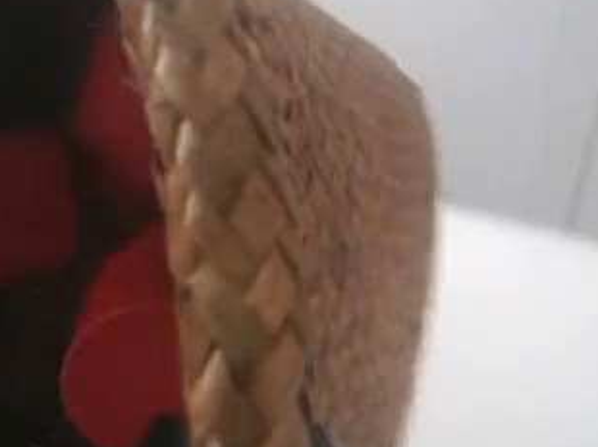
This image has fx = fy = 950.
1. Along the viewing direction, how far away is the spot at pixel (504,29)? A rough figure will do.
759 mm
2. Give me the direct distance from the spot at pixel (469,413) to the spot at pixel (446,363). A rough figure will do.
49 mm
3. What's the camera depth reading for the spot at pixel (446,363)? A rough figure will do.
598 mm
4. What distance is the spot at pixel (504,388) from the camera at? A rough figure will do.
575 mm
